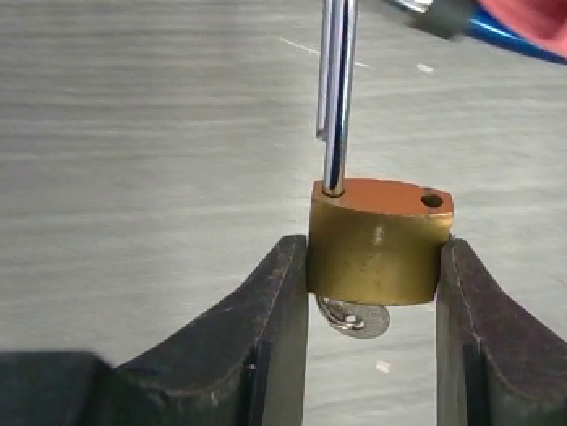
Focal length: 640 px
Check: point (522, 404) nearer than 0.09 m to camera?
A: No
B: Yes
B
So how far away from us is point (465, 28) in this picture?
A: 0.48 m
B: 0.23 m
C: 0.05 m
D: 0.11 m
B
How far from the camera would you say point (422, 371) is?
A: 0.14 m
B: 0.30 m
B
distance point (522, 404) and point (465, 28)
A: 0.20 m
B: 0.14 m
A
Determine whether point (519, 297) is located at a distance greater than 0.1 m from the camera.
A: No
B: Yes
B
